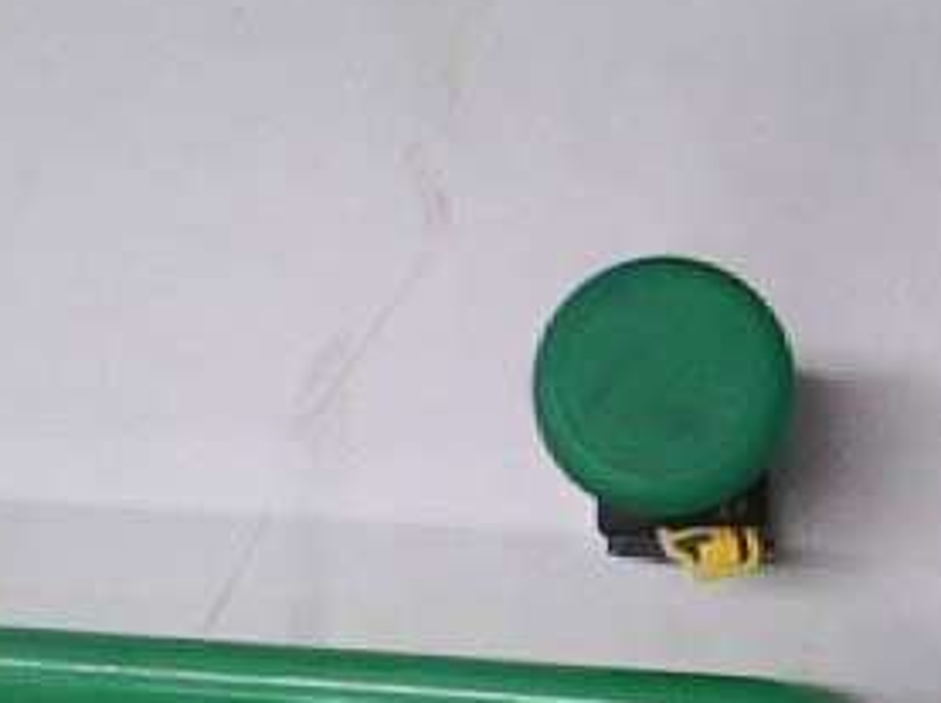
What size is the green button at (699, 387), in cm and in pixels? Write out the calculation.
Physical size ≈ 3.7 cm
Opposite edges: (535, 387), (793, 387)
Size in pixels = 793 - 535 = 258 px
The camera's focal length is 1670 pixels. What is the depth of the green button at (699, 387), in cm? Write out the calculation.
Depth = focal length * physical size / size in pixels = 1670 * 3.7 / 258 = 23.9 cm
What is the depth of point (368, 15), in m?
0.340
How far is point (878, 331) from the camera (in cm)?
31.7
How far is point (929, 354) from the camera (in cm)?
31.5
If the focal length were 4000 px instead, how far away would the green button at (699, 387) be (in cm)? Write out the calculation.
Depth = focal length * physical size / size in pixels = 4000 * 3.7 / 258 = 57.4 cm
